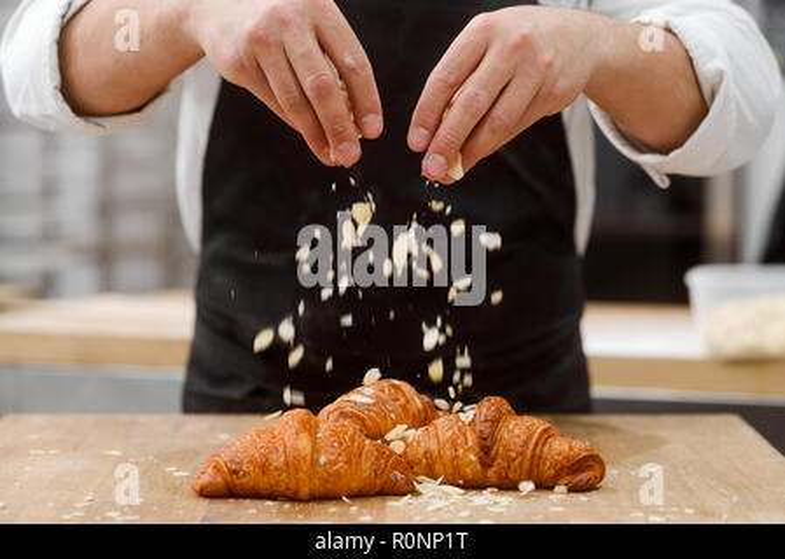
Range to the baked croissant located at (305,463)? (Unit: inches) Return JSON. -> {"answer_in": 42.1}
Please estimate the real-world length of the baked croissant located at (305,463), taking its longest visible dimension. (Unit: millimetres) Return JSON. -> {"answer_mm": 135}
